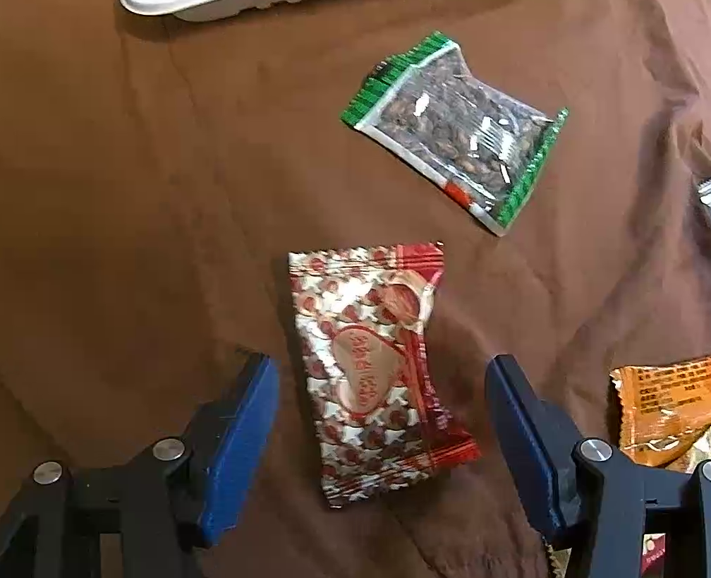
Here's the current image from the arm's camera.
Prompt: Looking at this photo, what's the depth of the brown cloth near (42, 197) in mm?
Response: about 134 mm

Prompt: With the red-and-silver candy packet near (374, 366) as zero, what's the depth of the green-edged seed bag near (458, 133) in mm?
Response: about 27 mm

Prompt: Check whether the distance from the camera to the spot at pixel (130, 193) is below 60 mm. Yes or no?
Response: no

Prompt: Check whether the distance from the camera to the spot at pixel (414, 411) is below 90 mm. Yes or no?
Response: no

